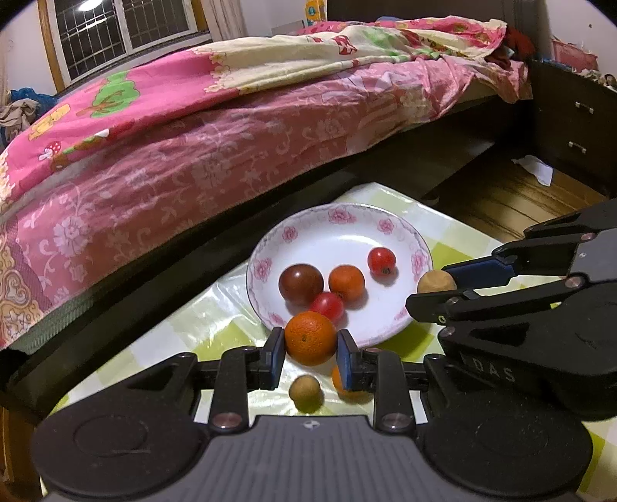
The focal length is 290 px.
The segment joining the small tan round fruit at (305, 392) and the spot at (423, 93) has a length of 49.3 centimetres.
The segment joining the spot at (274, 372) and the spot at (197, 335) has a length of 20.0 centimetres.
The segment joining the spot at (102, 236) and the spot at (257, 25) has a length of 300.4 centimetres.
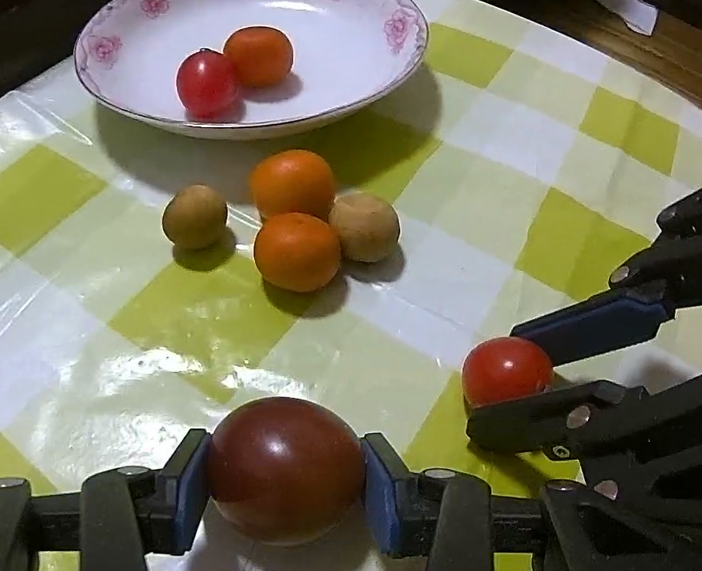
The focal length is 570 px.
The segment joining the spot at (367, 250) and the dark tomato at (285, 471) has a length of 10.2 centimetres.
The segment joining the spot at (567, 567) and the spot at (337, 401) has a length of 11.9 centimetres.
The segment joining the spot at (135, 3) and the spot at (232, 227) has a length of 17.5 centimetres.
